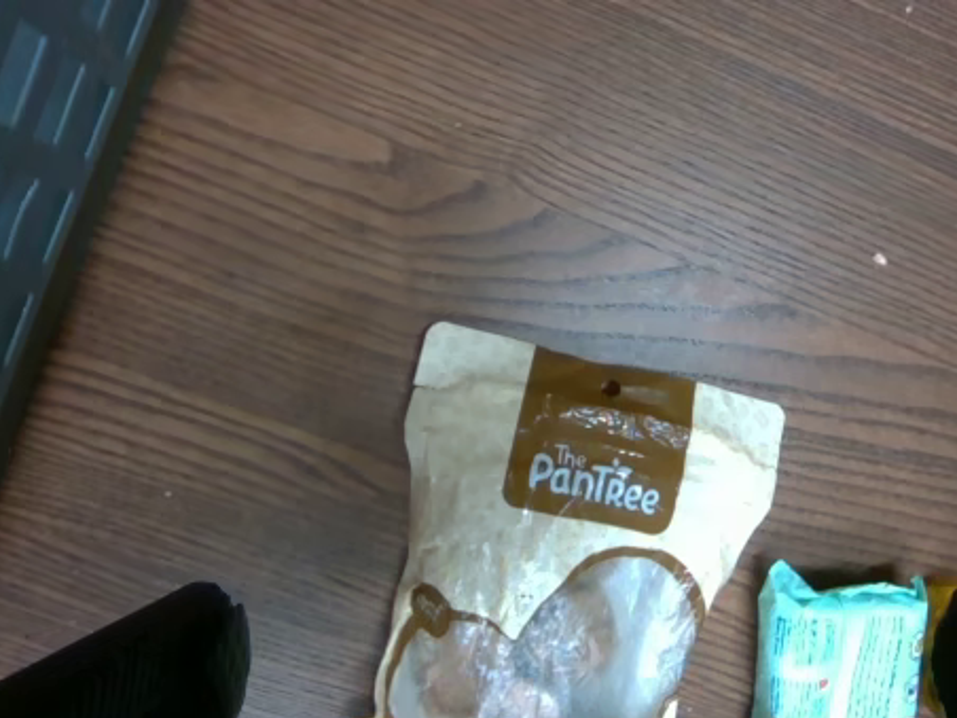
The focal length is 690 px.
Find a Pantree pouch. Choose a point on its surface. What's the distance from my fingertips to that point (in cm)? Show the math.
Where the fingertips would meet: at (563, 626), depth ≈ 9.5 cm
Pantree pouch: at (593, 467), depth ≈ 27.0 cm
Ahead = object depth − fingertip depth = 27.0 − 9.5 = 17.5 cm
Right of the fingertips ≈ 1.0 cm
Down from the fingertips ≈ -0.1 cm
Straight-line distance = √(ahead² + right² + down²) = √(17.5² + 1.0² + (-0.1)²) = 17.5 cm
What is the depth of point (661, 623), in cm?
28.6
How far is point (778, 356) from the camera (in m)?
0.307
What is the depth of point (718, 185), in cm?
29.8
